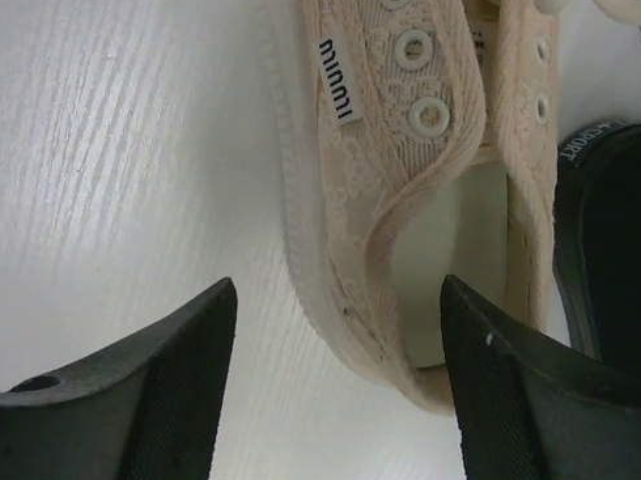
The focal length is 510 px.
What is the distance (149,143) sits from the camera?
182mm

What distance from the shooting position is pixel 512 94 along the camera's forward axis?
119 millimetres

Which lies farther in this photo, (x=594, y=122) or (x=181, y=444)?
(x=594, y=122)

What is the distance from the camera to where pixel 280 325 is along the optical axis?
0.216 m

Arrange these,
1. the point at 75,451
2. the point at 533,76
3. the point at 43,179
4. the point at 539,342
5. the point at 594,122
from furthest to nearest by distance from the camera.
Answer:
the point at 594,122, the point at 43,179, the point at 533,76, the point at 539,342, the point at 75,451

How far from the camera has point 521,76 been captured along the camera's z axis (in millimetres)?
120

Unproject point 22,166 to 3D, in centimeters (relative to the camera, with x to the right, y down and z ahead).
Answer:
(-10.1, -2.5, 17.6)

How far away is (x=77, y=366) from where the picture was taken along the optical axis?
8.8 cm

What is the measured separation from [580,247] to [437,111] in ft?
0.398

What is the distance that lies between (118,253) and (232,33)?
90 millimetres

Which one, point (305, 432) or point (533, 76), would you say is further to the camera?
point (305, 432)

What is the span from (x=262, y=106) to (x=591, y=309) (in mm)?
159

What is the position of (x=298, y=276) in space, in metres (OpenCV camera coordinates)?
(-0.009, 0.015, 0.210)

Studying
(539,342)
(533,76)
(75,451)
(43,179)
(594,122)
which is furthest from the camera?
(594,122)

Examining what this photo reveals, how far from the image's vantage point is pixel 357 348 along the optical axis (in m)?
0.154

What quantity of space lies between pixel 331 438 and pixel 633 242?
0.508 feet

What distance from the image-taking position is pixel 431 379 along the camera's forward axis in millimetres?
146

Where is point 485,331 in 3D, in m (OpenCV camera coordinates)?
(0.033, 0.018, 0.100)

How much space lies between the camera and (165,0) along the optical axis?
16.8 centimetres

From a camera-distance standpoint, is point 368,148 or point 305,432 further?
point 305,432

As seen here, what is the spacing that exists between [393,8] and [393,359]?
9.0 cm

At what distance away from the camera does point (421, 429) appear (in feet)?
0.821

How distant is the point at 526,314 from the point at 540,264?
0.016 m
